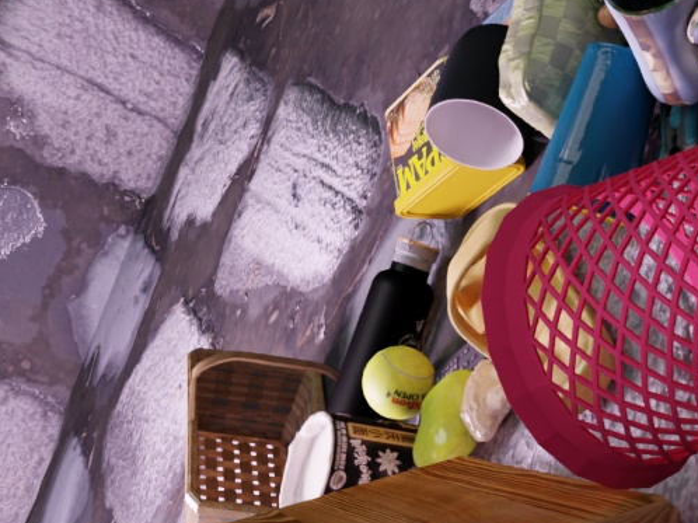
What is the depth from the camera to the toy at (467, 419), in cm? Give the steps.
Edges: (413, 446), (511, 405)
True size across the line of sight ≈ 8.5 cm
Apparent size = √((511 − 413)² + (446 − 405)²) = 106 px
Focal length ≈ 1290 px
Distance = focal length × true size ÷ apparent size = 1290 × 8.5 ÷ 106 = 103.4 cm
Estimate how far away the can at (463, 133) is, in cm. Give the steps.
Edges: (440, 59), (440, 219)
True size across the line of sight ≈ 14.6 cm
Apparent size = 219 − 59 = 160 px
Distance = focal length × true size ÷ apparent size = 1290 × 14.6 ÷ 160 = 117.7 cm
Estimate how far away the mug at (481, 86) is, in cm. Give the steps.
Edges: (439, 75), (543, 142)
True size across the line of sight ≈ 10.3 cm
Apparent size = √((543 − 439)² + (142 − 75)²) = 124 px
Distance = focal length × true size ÷ apparent size = 1290 × 10.3 ÷ 124 = 107.2 cm
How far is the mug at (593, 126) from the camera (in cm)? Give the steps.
Edges: (606, 42), (545, 189)
True size across the line of sight ≈ 11.6 cm
Apparent size = √((606 − 545)² + (189 − 42)²) = 159 px
Distance = focal length × true size ÷ apparent size = 1290 × 11.6 ÷ 159 = 94.1 cm
